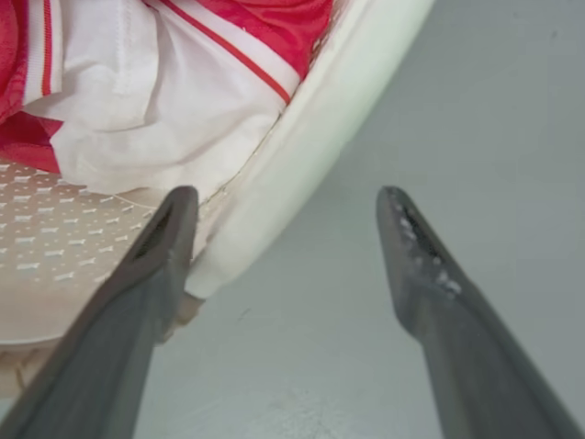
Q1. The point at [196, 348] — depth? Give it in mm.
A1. Approx. 295 millimetres.

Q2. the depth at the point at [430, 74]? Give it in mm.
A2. Approx. 281 millimetres.

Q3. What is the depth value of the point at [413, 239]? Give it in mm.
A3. Approx. 92 millimetres.

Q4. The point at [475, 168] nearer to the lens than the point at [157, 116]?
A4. No.

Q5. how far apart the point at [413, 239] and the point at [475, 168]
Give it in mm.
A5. Approx. 220 millimetres.

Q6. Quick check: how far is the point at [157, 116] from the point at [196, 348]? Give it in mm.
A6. Approx. 155 millimetres.

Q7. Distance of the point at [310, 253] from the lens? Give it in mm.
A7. Approx. 292 millimetres.

